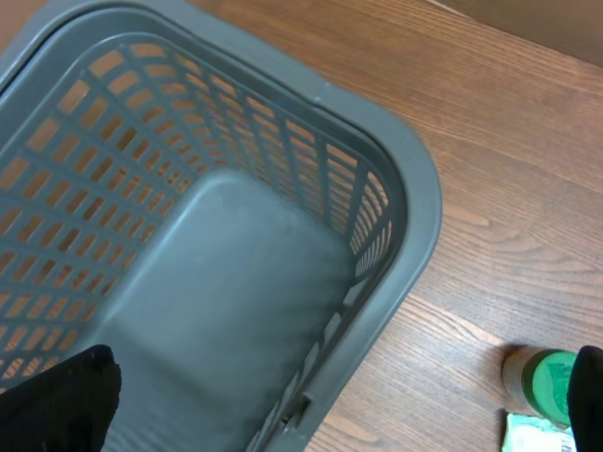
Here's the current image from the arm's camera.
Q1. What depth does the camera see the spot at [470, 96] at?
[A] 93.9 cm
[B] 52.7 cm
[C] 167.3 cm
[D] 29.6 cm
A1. [B] 52.7 cm

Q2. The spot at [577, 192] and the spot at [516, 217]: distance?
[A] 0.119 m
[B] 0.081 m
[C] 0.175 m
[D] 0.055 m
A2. [B] 0.081 m

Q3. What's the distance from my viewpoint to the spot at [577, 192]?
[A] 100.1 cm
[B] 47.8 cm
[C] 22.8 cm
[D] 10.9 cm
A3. [B] 47.8 cm

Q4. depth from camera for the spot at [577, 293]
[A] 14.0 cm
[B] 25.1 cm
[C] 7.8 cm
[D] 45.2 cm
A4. [D] 45.2 cm

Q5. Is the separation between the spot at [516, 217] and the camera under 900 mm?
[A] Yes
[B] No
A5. [A] Yes

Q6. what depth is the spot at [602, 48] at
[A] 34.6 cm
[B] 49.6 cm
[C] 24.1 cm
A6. [B] 49.6 cm

